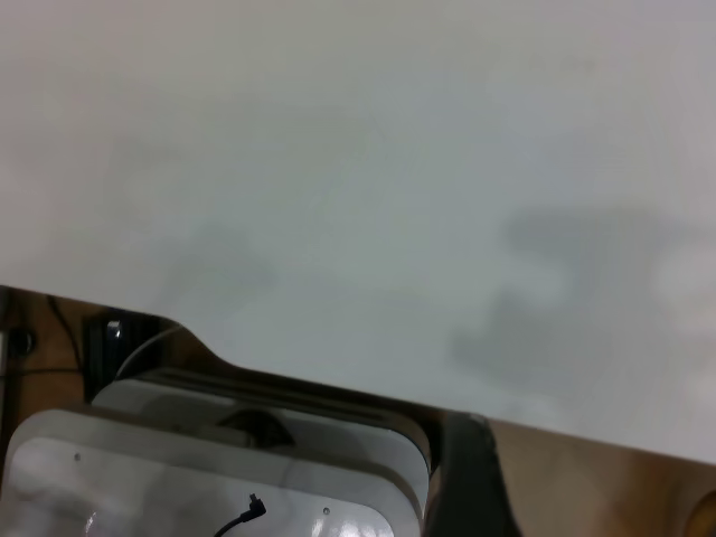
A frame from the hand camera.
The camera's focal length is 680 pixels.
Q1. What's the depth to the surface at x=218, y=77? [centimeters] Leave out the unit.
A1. 46.3

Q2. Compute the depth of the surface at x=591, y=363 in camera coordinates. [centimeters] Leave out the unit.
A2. 44.1

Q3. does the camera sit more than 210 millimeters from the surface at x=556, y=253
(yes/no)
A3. Yes.

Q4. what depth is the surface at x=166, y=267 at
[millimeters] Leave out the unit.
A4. 480

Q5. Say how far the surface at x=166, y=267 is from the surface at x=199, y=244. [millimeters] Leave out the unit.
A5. 30

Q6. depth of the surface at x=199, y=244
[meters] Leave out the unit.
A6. 0.475

